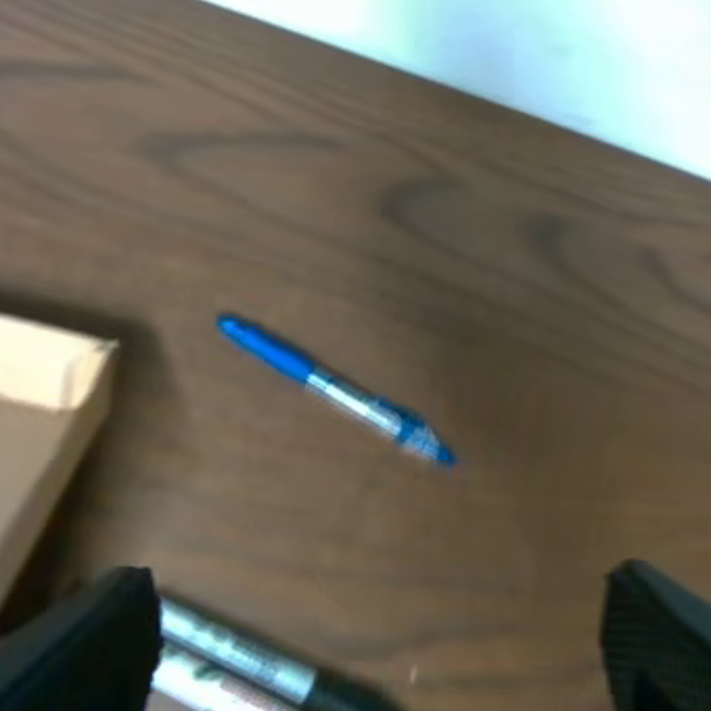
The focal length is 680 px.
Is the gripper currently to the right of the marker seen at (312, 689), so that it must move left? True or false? true
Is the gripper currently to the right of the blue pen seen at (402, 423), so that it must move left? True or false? false
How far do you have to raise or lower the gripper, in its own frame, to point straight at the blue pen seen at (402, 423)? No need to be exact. down: 11 centimetres
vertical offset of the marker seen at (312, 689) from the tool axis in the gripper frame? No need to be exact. down: 19 centimetres
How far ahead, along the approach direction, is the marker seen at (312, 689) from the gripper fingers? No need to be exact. 15 centimetres
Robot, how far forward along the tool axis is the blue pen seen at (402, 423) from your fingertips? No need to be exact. 24 centimetres
